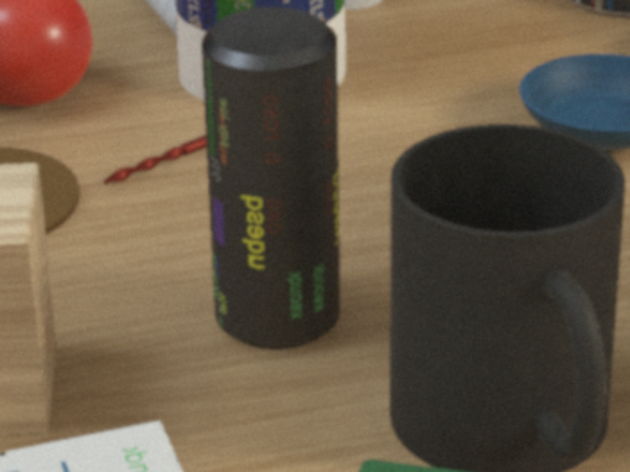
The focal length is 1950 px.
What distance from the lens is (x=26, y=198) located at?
2.426 ft

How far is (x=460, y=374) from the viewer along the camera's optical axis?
708mm

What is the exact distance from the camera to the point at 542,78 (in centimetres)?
98.1

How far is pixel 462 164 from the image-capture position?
0.749 m

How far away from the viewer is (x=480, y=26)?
3.533 ft

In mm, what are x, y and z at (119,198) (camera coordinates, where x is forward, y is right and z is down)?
(918, -92, -18)

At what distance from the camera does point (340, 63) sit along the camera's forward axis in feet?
3.324

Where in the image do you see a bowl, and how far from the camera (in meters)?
(607,97), 0.987 meters

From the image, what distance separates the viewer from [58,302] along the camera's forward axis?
0.840m

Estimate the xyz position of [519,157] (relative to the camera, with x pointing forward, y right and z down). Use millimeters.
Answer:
(749, 78, -30)

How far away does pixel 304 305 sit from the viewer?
79.3cm
